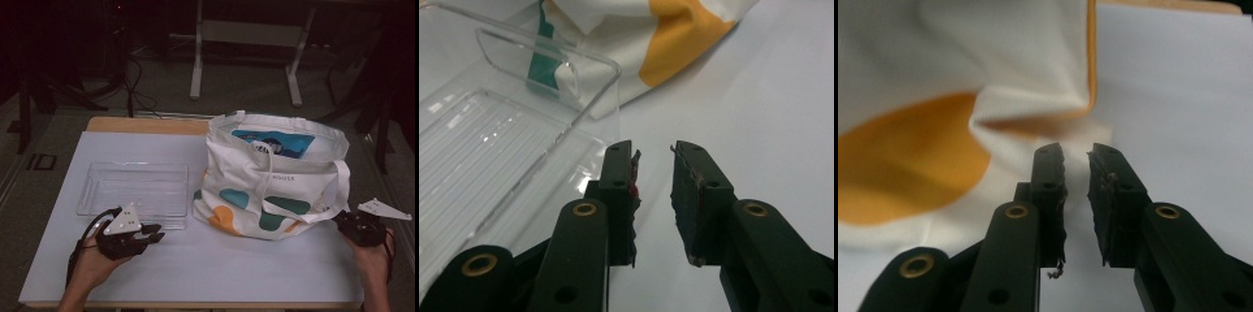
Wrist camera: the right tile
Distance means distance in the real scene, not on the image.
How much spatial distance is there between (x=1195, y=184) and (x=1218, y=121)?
0.208ft

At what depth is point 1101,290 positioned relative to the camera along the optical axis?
0.140 m

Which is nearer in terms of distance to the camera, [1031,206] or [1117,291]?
[1031,206]

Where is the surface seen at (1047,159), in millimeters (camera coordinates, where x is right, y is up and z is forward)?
(1, -1, 97)

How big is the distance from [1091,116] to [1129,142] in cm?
3.6

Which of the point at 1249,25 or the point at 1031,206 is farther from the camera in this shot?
the point at 1249,25

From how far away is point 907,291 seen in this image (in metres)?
0.051

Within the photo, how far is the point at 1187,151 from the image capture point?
19.1 centimetres

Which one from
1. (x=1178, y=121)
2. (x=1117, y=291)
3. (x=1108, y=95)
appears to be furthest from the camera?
(x=1108, y=95)

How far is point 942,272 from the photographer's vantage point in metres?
0.056

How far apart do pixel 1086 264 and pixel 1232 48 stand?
9.84 inches

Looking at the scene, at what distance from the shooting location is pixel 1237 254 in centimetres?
14.6

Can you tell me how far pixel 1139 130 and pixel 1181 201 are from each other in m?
0.061

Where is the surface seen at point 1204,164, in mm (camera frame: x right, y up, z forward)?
(104, -6, 184)

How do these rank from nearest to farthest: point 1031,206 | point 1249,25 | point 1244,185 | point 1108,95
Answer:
point 1031,206 → point 1244,185 → point 1108,95 → point 1249,25

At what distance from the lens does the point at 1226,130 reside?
20.0cm

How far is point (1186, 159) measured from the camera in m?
0.187

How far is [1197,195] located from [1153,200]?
0.089 ft

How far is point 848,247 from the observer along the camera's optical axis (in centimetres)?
15.9

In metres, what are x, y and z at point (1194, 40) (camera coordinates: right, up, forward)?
(0.147, 0.114, 0.276)

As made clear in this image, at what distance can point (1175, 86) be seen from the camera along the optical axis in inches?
9.25

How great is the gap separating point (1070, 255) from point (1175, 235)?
99mm

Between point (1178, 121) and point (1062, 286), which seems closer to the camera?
point (1062, 286)
